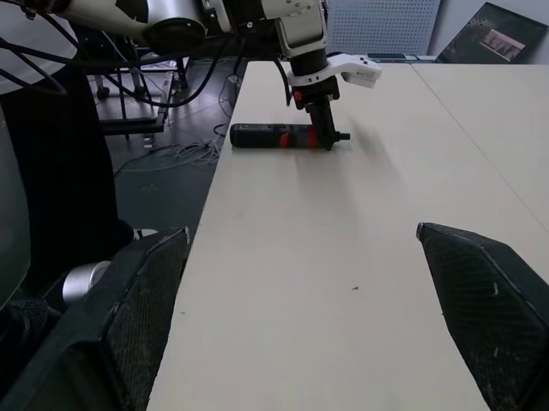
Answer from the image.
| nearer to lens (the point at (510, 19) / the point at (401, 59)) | The point at (510, 19) |
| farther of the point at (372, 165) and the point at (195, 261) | The point at (372, 165) |
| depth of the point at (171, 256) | 0.088 m |
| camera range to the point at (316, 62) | 0.414 m |
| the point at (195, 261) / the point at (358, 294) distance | 0.164 m |
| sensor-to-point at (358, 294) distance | 0.312 m |
